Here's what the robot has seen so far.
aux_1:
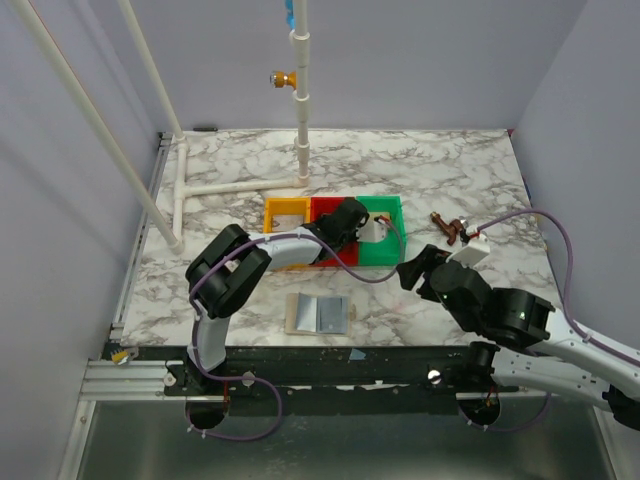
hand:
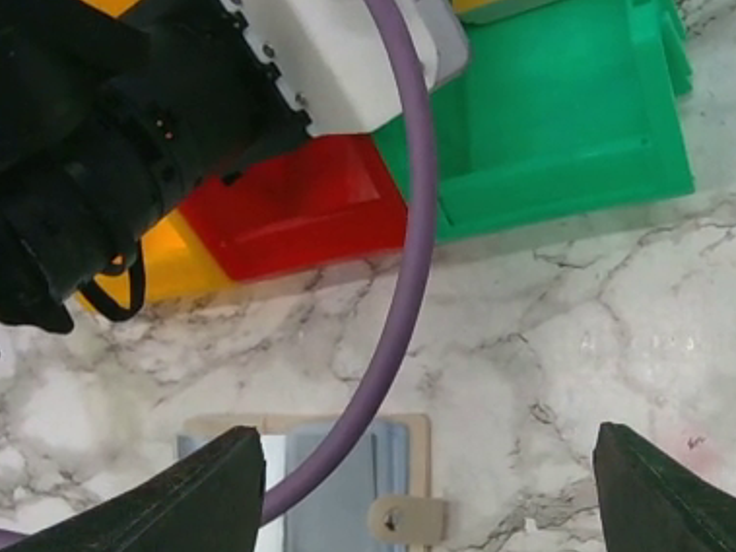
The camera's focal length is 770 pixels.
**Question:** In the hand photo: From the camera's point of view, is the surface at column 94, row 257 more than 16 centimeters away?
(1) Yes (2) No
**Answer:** 1

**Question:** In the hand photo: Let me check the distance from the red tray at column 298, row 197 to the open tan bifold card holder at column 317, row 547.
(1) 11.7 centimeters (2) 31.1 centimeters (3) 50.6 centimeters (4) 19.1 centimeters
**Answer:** 4

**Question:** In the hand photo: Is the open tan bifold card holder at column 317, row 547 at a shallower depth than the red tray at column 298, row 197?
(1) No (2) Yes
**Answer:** 2

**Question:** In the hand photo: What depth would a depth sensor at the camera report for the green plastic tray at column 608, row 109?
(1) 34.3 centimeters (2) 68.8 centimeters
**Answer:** 1

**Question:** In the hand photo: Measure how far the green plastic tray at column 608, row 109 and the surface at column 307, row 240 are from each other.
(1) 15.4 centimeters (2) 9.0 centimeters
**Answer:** 1

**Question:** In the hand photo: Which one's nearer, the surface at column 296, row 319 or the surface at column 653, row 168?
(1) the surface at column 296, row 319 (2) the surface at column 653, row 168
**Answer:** 2

